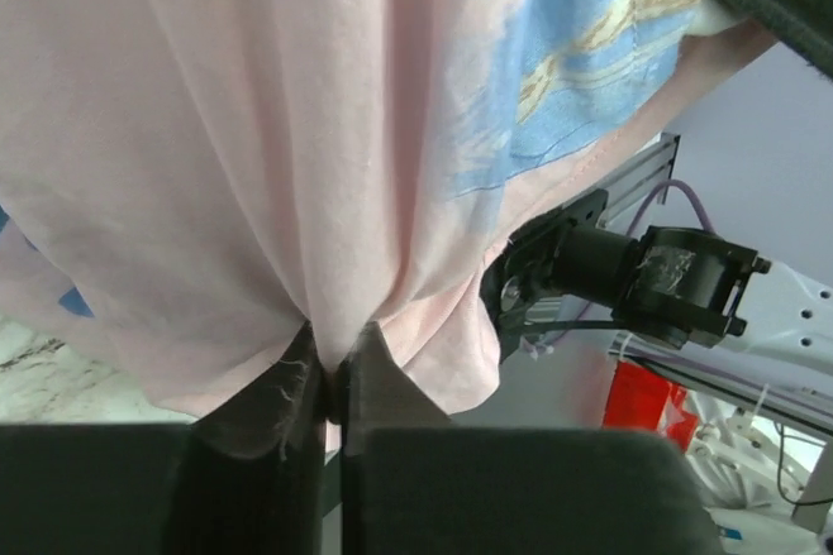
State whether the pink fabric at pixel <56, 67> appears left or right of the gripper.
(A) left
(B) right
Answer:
(A)
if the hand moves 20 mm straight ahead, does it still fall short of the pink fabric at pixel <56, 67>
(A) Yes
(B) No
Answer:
(A)
